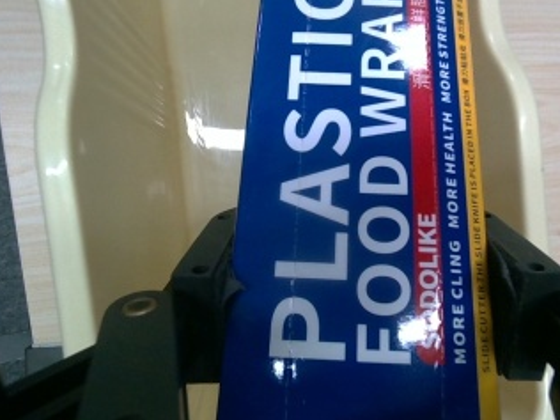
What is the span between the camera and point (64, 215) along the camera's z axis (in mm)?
121

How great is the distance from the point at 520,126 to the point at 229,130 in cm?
18.9

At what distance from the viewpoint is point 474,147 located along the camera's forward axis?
0.09 metres

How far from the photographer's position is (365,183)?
8.5 centimetres

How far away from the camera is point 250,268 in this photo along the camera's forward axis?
0.08m

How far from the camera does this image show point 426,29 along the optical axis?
0.10 meters

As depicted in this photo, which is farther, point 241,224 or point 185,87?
point 185,87

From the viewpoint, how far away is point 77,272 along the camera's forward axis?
0.12 metres

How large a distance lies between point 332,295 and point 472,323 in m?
0.03

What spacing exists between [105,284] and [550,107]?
342 millimetres

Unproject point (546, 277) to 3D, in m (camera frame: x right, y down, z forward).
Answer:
(0.051, 0.013, 0.068)

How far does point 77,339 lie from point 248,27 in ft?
0.75

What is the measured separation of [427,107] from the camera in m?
0.09

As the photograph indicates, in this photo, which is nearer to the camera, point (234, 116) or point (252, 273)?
point (252, 273)

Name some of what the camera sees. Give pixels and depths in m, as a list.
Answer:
- box (355, 217): 0.083 m

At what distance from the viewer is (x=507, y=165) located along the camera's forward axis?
0.14 metres

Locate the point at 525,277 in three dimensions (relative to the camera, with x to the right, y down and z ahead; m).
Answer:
(0.047, 0.013, 0.069)

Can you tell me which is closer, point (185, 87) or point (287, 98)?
point (287, 98)
